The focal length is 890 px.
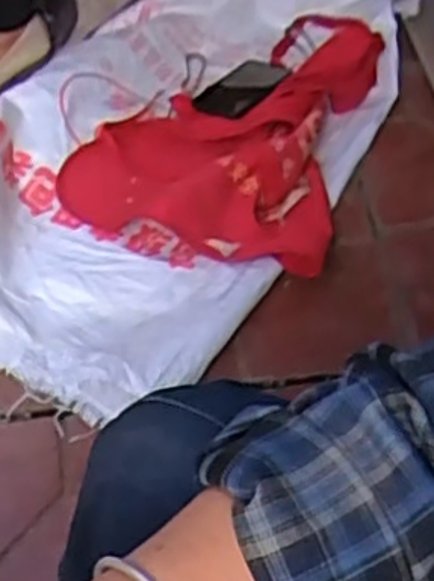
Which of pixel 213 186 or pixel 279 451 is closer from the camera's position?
pixel 279 451

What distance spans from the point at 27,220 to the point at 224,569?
2.967 feet

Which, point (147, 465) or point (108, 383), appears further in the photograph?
point (108, 383)

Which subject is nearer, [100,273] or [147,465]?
[147,465]

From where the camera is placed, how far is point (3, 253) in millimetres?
1079

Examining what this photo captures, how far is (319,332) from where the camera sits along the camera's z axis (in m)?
1.053

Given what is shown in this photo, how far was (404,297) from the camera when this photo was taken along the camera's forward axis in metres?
1.091

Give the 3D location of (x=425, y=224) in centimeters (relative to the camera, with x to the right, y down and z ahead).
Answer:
(26.6, -8.1, 116.3)

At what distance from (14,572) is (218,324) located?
36.1cm

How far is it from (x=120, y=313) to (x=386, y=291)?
1.059ft

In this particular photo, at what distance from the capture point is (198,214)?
1116 millimetres

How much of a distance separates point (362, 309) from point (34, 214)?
1.427ft

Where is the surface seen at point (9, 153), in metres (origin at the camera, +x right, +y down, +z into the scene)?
(-0.264, -0.171, 1.172)

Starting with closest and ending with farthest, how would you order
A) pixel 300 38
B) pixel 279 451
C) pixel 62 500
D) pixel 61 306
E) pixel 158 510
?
pixel 279 451
pixel 158 510
pixel 62 500
pixel 61 306
pixel 300 38

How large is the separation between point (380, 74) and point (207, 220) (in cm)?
37.2

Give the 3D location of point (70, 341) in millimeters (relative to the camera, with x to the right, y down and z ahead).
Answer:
(-169, 59, 1026)

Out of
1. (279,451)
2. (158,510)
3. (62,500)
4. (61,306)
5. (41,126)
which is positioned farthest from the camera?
(41,126)

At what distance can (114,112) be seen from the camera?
1264 mm

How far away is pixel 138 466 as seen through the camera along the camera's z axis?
1.300 feet

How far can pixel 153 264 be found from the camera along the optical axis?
1099mm

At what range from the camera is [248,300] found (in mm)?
1059

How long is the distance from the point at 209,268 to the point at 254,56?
0.447m

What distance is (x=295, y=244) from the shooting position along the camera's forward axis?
1085 mm
